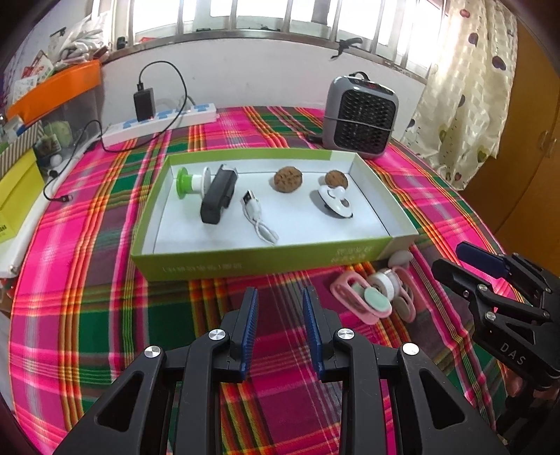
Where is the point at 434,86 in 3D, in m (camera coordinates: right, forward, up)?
(0.556, 0.475, 0.545)

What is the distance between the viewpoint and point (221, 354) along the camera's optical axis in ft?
0.237

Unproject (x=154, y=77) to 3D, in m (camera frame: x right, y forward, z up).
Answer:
(-0.323, 0.370, 0.414)

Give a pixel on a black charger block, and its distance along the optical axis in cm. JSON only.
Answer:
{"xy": [217, 198], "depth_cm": 18.3}

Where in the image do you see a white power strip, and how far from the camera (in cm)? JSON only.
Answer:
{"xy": [157, 123], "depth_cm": 32.9}

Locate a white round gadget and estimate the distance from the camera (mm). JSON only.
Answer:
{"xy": [338, 203], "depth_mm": 206}

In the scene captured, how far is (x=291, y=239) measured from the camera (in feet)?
0.640

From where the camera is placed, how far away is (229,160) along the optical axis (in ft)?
0.776

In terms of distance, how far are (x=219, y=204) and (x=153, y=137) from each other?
0.953ft

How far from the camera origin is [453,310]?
0.521ft

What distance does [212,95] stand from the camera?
0.460m

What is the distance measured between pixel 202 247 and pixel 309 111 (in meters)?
0.491

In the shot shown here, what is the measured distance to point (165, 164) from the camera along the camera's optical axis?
20.3 centimetres

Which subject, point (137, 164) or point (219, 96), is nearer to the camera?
point (137, 164)

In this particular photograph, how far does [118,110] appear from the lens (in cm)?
39.1

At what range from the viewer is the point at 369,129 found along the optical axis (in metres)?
0.283

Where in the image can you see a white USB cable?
[255, 218]

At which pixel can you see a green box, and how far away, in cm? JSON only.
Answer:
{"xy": [266, 260], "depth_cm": 15.2}

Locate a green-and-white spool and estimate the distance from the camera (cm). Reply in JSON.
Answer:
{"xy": [189, 181], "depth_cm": 20.0}

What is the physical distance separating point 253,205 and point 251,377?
14.2cm

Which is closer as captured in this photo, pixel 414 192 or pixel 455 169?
pixel 414 192

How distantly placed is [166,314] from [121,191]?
0.185 m

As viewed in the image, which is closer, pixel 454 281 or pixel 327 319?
pixel 327 319
